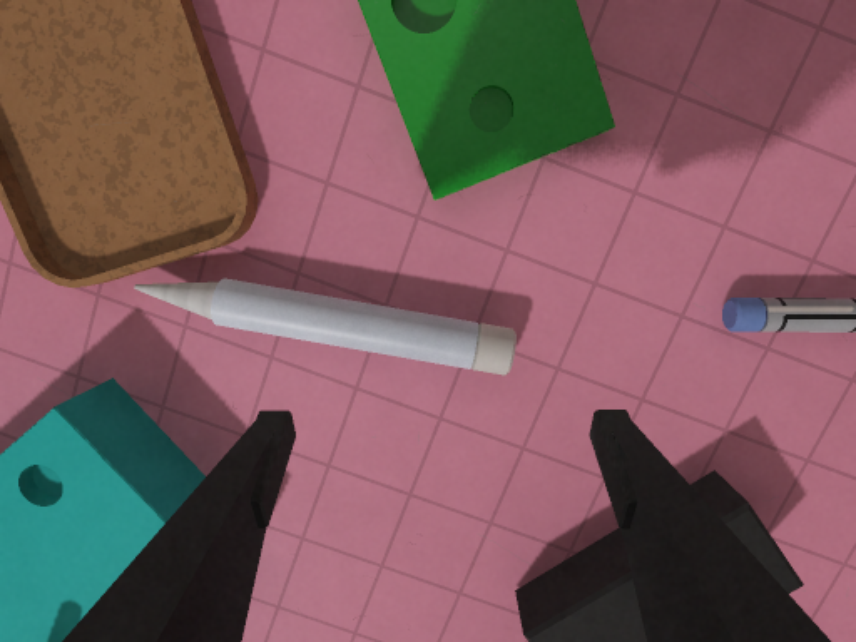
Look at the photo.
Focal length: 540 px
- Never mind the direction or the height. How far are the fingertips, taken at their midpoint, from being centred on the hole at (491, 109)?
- 3.2 inches
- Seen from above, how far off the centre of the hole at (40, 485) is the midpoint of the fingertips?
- 5.5 inches
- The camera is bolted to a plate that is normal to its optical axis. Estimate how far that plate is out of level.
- 11°
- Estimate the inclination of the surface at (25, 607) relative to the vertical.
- 90°
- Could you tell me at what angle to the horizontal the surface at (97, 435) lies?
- 89°
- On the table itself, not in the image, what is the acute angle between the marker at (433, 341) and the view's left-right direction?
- 10°
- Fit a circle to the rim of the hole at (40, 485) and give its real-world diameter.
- 0.6 inches
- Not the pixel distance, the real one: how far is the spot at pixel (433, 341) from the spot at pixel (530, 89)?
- 3.4 inches
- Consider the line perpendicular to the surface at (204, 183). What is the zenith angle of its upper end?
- 0°
